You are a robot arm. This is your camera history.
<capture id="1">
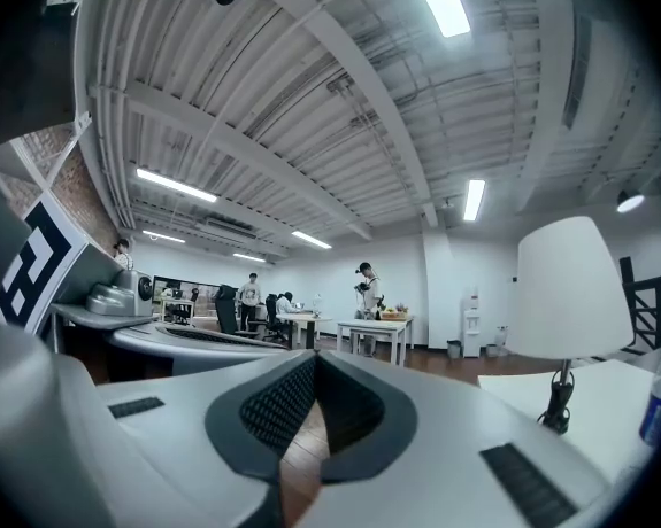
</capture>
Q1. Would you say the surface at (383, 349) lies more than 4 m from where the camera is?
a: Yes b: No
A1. b

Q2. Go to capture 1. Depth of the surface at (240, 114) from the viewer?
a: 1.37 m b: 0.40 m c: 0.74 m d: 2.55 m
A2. a

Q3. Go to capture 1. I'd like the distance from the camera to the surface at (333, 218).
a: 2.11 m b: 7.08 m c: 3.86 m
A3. c

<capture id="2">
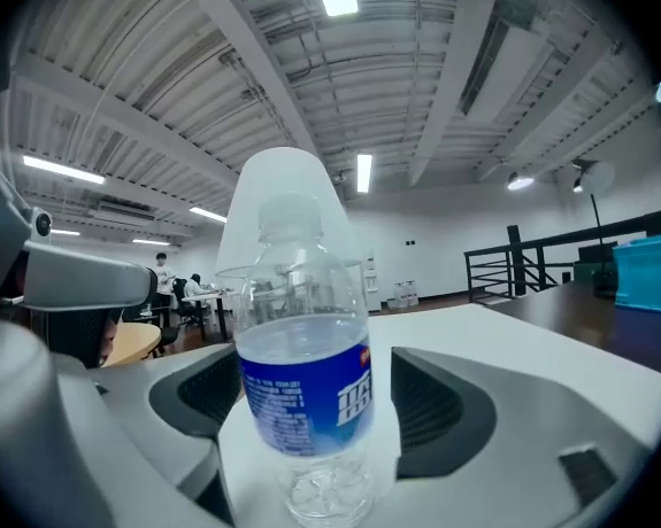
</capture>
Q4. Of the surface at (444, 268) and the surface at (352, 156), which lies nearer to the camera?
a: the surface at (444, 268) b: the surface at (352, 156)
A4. b

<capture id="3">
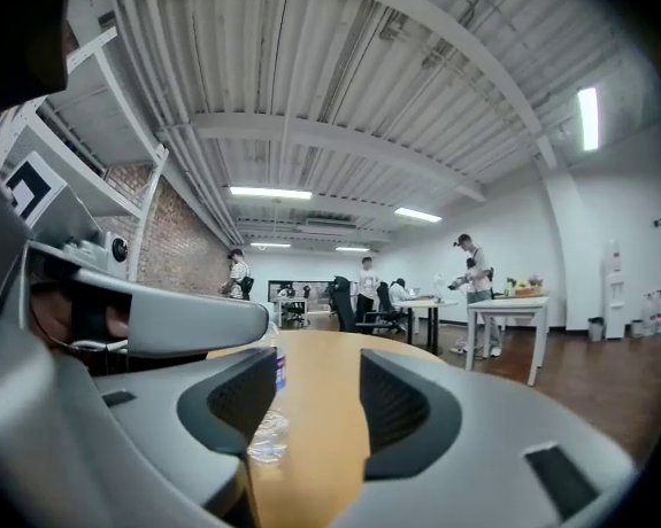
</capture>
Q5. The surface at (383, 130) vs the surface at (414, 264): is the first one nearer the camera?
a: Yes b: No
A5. a

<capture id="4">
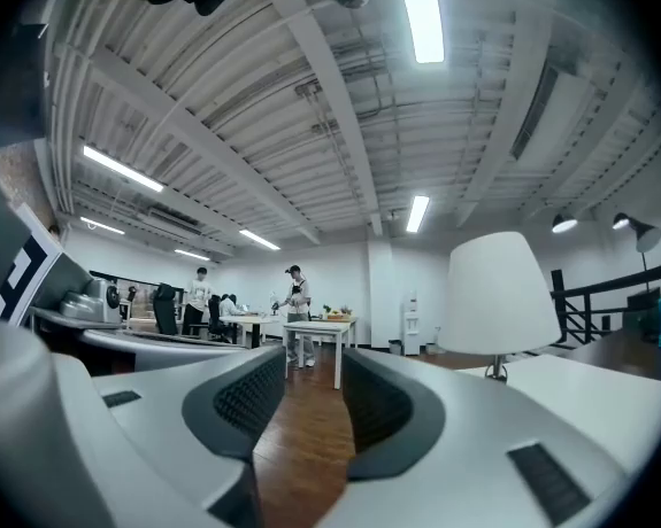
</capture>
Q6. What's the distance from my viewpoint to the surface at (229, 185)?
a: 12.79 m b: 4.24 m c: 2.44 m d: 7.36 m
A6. c

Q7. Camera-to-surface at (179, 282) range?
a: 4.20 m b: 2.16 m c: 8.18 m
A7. a

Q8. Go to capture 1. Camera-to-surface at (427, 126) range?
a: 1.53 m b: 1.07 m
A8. a

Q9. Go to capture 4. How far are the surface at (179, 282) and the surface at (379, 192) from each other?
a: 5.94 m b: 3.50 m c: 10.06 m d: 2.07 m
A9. a

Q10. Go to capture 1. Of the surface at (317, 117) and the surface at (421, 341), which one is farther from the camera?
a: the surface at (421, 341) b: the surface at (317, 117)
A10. a

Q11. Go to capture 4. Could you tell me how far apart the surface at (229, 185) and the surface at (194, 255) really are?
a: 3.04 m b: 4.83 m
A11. a

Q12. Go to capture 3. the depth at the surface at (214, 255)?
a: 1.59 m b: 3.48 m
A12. b

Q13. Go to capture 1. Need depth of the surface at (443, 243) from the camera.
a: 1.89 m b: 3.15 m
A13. b

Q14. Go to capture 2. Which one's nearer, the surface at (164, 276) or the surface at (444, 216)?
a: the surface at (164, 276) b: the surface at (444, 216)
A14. a

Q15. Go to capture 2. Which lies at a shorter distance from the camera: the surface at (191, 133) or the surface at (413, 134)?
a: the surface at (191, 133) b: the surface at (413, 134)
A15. a

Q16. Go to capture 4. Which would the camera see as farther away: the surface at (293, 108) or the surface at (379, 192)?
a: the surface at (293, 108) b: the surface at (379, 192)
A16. b

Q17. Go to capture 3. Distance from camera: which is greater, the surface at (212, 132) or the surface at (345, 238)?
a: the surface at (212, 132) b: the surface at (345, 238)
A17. b

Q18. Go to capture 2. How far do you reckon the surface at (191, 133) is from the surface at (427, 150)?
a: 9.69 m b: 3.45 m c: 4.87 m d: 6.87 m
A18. b

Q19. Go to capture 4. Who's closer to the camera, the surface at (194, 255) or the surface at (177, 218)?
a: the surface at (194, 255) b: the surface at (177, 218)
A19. b

